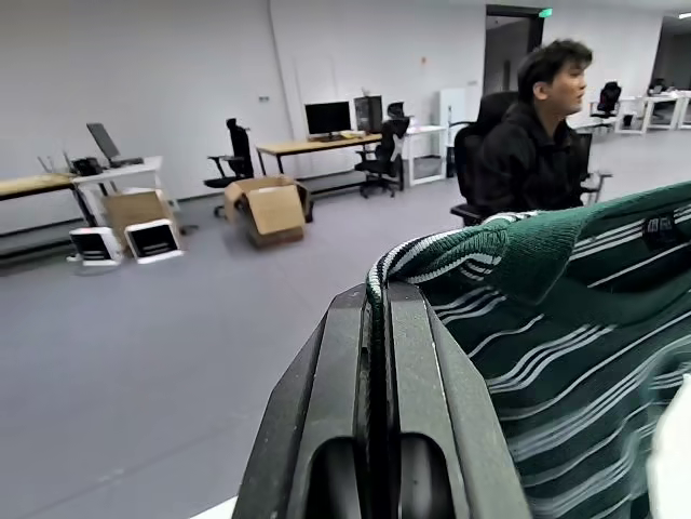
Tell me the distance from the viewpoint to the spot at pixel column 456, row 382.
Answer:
Roughly 2.4 inches.
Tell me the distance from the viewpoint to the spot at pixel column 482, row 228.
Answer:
Roughly 3.8 inches.
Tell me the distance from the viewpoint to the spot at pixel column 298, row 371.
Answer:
Roughly 2.5 inches.
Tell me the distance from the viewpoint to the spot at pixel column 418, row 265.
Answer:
Roughly 3.6 inches.
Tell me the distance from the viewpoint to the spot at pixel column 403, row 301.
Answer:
Roughly 3.1 inches.
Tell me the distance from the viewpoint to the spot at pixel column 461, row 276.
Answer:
Roughly 3.8 inches.
